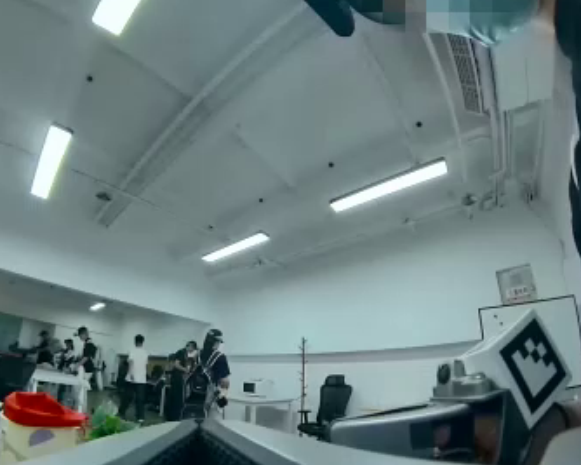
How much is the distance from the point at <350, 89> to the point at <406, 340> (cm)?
301.2 cm
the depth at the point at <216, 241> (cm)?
455.4 cm
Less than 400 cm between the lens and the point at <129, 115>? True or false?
true
